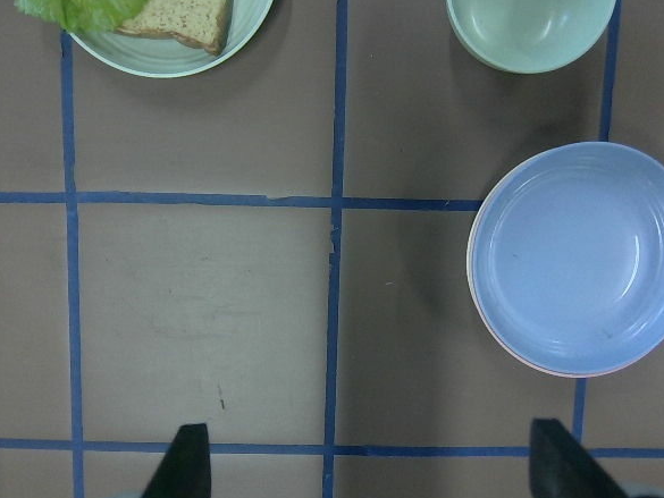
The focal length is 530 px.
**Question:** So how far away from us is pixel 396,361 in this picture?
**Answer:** 0.508 meters

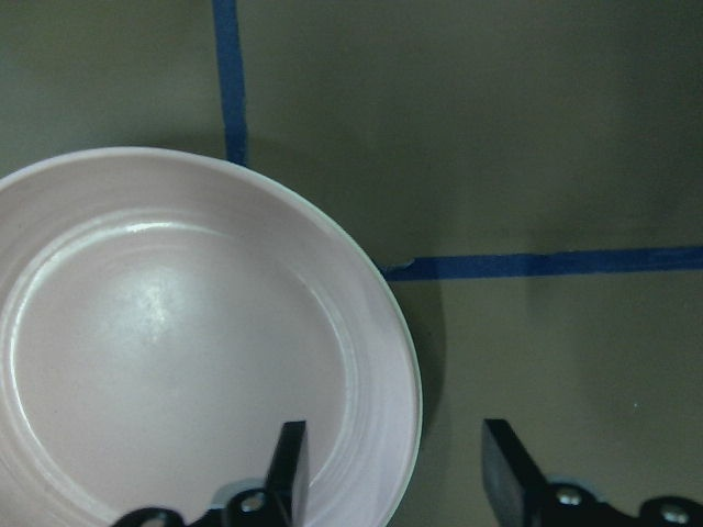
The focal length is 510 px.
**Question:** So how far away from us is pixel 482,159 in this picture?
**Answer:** 0.216 meters

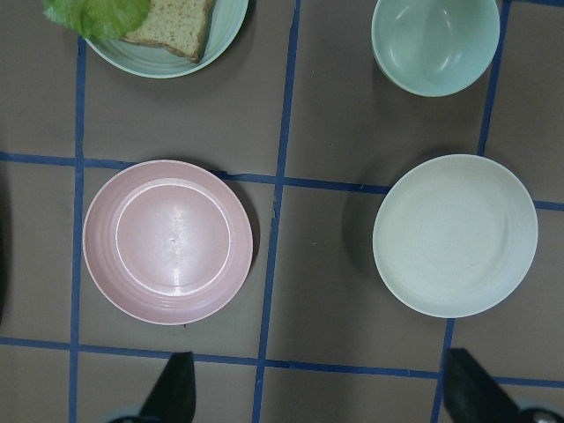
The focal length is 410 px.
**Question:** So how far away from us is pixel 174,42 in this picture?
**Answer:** 0.446 meters

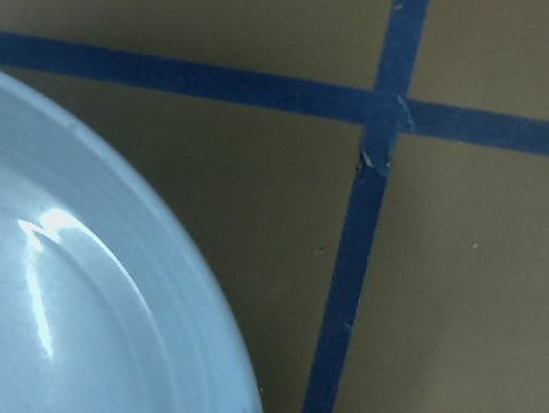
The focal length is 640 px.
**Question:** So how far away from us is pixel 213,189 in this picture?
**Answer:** 0.202 meters

